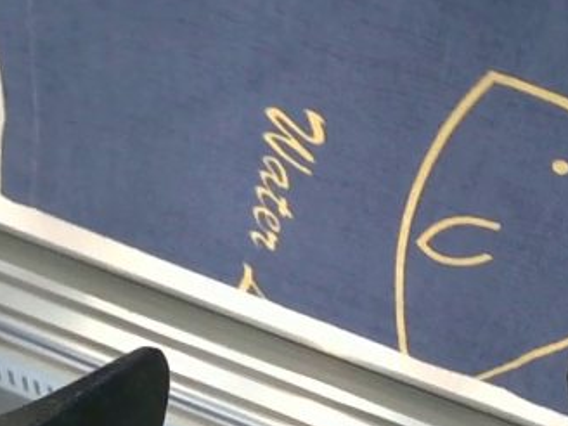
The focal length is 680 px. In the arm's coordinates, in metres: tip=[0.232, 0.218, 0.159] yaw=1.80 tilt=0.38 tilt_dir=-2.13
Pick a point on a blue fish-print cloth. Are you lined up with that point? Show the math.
Blue fish-print cloth: pixel (489, 104)
Going straight down, the gripper lands at: (471, 116)
Error right in the image ≈ 0.006 m
Error up in the image ≈ 0.006 m
Image right, in the arm's axes = (cos(yaw), sin(yaw)) = (cos(1.80), sin(1.80)) = (-0.227, 0.974)
Image up, in the arm's axes = (-sin(yaw), cos(yaw)) = (-0.974, -0.227)
Move = error right · image right + error up · image up = 0.006 · (-0.227, 0.974) + 0.006 · (-0.974, -0.227) = (-0.007, 0.004) m
New position = tip + move = (0.232, 0.218) + (-0.007, 0.004) = (0.225, 0.222) m
Distance to move = √((-0.007)² + 0.004²) = 0.008 m
Lined up (within 0.02 m)? 0.008 < 0.02, so yes
